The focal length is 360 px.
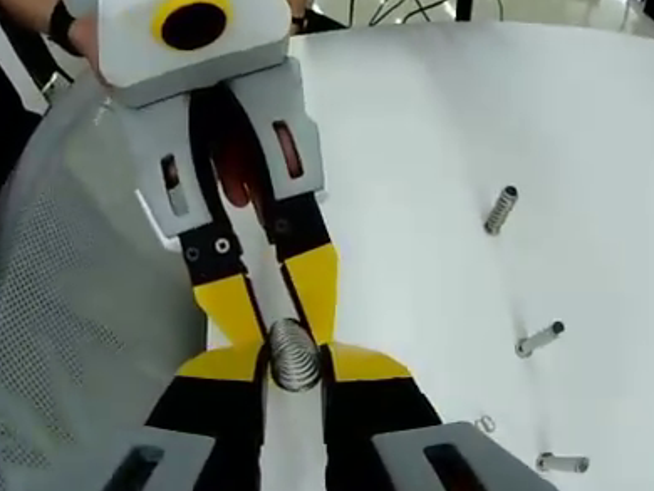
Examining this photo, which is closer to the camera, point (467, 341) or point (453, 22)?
point (467, 341)

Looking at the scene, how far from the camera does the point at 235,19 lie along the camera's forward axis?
97 mm

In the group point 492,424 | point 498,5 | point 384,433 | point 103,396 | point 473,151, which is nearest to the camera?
point 384,433

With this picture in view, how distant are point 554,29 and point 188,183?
2.349ft

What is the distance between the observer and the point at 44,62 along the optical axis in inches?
66.22

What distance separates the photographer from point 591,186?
318 mm

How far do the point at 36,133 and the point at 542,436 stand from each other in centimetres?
46.7

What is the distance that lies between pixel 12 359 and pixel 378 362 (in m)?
0.242

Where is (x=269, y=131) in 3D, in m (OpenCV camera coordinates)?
(-0.023, -0.047, 0.139)

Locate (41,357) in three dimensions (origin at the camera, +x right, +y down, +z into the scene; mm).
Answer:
(-208, 96, 194)

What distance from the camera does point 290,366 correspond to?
119mm

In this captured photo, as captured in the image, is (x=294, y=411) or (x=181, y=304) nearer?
(x=294, y=411)

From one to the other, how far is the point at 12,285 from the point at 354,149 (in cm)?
34.1

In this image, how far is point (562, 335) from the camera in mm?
253

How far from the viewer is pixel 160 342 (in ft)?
1.073

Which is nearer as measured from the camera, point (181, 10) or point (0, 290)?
point (181, 10)

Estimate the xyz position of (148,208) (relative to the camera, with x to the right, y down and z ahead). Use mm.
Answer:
(-71, -13, 129)

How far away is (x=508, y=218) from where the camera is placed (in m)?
0.311

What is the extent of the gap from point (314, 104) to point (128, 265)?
0.282m

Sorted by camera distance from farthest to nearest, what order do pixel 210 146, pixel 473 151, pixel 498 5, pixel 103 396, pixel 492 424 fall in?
pixel 498 5, pixel 473 151, pixel 103 396, pixel 492 424, pixel 210 146

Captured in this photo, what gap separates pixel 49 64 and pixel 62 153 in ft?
8.651

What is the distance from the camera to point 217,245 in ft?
0.432

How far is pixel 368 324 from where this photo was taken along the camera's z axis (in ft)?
0.913
